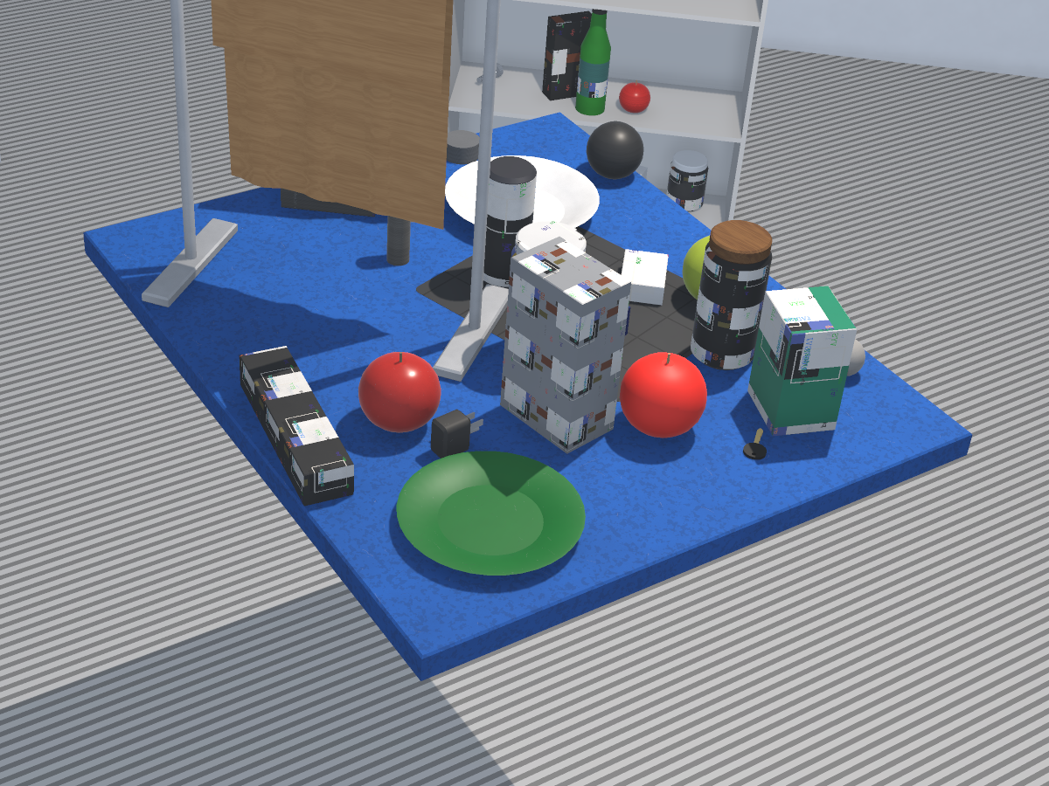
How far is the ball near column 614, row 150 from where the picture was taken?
201 cm.
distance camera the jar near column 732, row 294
171 cm.
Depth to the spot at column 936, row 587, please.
290 cm.
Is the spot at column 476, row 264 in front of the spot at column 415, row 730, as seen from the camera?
Yes.
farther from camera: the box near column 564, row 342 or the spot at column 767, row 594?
The spot at column 767, row 594.
